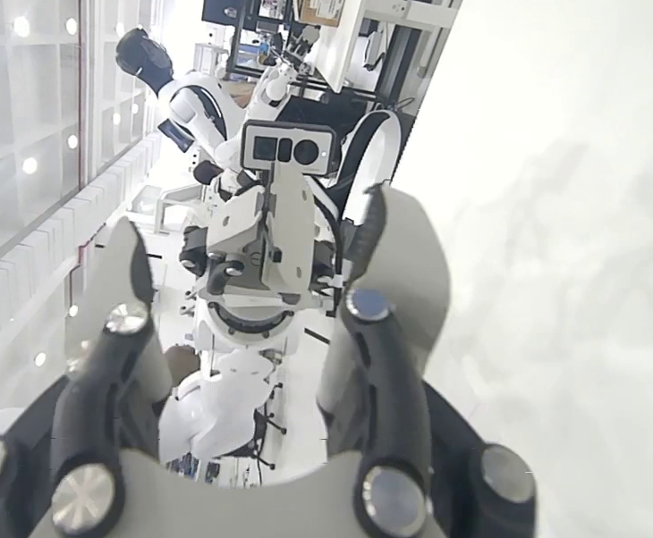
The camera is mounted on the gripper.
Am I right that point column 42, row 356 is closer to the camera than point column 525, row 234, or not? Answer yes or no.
no
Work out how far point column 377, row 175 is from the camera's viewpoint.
roughly 66.0 inches
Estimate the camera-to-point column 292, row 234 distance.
roughly 7.0 inches
